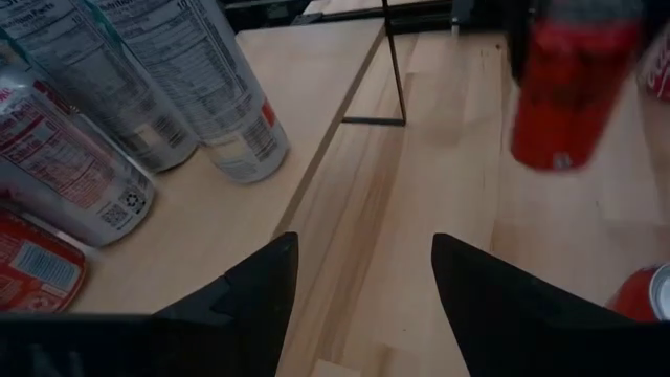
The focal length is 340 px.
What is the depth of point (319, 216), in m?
0.402
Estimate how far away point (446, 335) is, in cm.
28.6
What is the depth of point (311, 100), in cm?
29.3
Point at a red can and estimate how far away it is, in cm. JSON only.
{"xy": [641, 300], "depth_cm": 16.9}
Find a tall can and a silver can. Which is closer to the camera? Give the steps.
Tall can: pixel (175, 32), depth ≈ 16.3 cm
Silver can: pixel (68, 178), depth ≈ 19.6 cm
Comparison: 16.3 < 19.6
Answer: tall can
